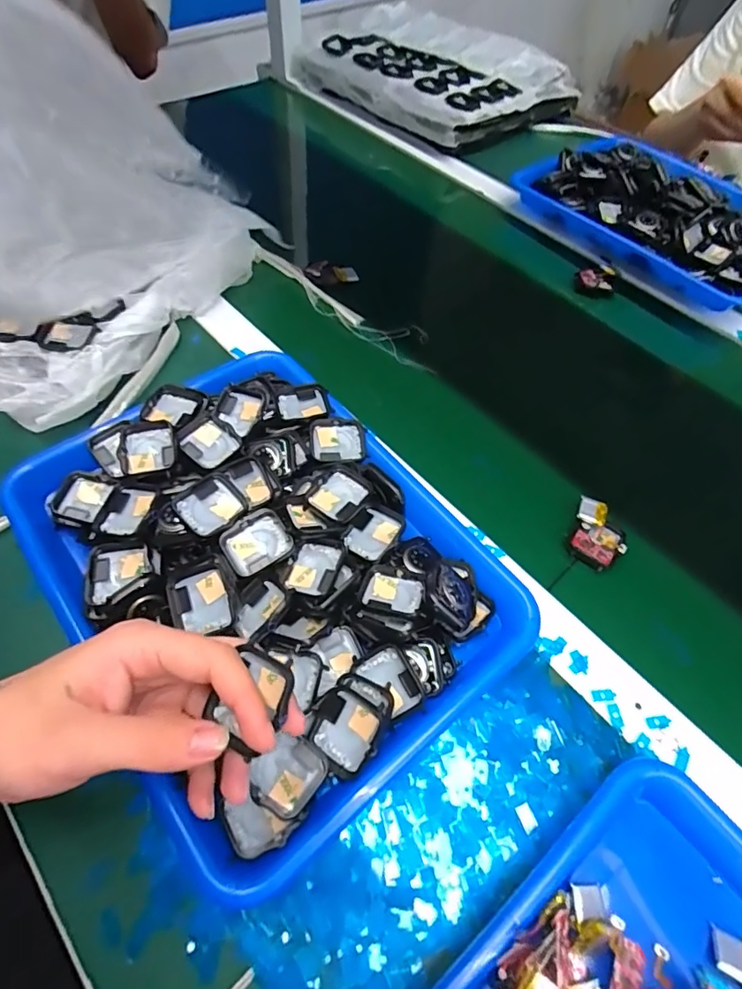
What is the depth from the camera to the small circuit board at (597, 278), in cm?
57.6
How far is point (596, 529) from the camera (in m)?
0.387
